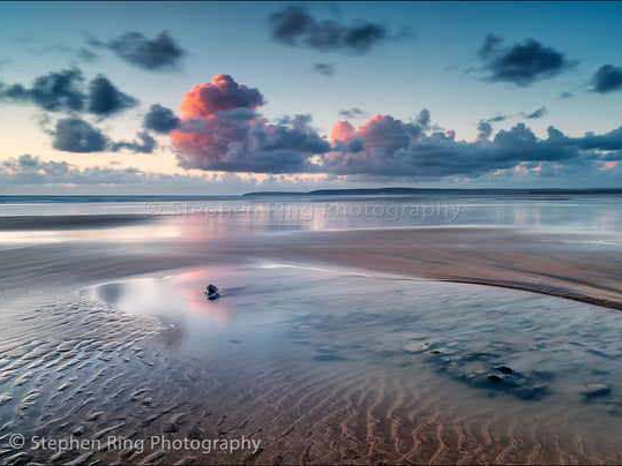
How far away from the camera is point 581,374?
457 centimetres

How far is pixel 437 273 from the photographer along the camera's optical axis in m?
10.7

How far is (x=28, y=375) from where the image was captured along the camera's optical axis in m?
4.81

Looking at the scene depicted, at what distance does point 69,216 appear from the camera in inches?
1478

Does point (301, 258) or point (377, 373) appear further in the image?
point (301, 258)

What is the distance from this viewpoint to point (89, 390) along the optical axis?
4.44 meters

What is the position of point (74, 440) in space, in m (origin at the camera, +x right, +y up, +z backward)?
(-2.40, -2.11, -3.58)

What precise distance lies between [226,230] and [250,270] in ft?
42.5

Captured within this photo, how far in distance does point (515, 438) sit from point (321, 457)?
2001mm

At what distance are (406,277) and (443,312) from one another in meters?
3.30

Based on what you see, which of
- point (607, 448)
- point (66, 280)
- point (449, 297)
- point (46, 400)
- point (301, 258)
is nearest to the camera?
point (607, 448)

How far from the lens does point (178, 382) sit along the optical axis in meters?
4.59

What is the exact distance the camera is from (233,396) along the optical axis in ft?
14.0

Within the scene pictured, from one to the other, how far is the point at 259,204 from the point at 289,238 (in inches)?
2117

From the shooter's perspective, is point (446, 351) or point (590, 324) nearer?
point (446, 351)

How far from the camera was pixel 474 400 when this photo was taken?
408 cm

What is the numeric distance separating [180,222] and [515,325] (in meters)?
28.9

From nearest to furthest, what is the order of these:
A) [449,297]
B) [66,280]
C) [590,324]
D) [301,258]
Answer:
[590,324]
[449,297]
[66,280]
[301,258]

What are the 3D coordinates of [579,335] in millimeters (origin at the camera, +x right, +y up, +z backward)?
(4709, -1791, -5808)

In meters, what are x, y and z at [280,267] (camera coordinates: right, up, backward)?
(-1.03, -1.19, -11.94)

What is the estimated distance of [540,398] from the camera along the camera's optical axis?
4.07 meters

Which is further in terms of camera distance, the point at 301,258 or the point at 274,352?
the point at 301,258

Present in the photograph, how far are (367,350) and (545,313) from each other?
4.22 metres
